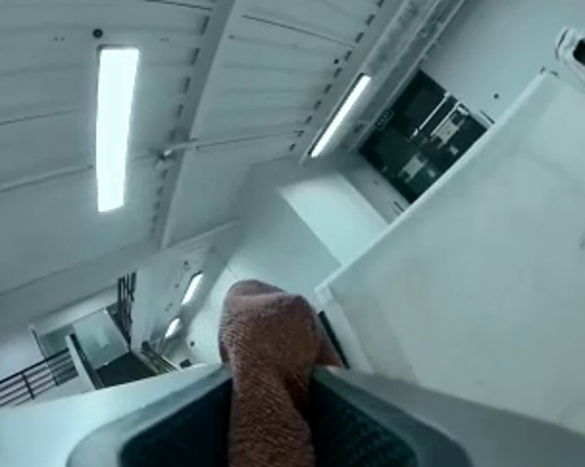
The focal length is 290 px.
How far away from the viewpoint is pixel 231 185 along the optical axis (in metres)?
3.61

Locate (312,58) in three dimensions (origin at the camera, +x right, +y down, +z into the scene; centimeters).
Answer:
(22.7, -177.3, 267.8)

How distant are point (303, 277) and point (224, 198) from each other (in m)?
1.45

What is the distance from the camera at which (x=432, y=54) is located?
12.373ft

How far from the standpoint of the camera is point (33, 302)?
2.23 meters

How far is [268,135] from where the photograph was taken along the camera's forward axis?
326.0 cm

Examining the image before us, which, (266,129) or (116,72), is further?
(266,129)

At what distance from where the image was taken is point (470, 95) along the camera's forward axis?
3685 millimetres

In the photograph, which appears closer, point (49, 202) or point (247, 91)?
point (49, 202)

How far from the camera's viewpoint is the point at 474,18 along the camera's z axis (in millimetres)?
3204

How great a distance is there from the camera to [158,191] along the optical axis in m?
2.71

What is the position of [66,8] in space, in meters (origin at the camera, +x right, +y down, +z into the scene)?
(-1.117, -1.138, 0.977)

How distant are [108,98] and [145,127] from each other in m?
0.83

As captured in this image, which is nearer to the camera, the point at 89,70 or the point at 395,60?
the point at 89,70

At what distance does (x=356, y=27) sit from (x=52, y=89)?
9.355ft

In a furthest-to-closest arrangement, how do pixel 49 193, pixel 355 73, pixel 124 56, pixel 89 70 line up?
pixel 355 73, pixel 49 193, pixel 89 70, pixel 124 56

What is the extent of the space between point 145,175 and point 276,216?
5.508 ft

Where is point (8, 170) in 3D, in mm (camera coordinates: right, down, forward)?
(-1850, -409, 1381)

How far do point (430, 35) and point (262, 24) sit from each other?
286.6cm

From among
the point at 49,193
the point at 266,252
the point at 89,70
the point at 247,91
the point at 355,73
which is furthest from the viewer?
the point at 266,252

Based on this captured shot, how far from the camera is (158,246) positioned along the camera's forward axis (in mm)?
3234

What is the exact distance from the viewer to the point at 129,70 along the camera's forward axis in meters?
1.17

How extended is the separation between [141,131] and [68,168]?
619 mm
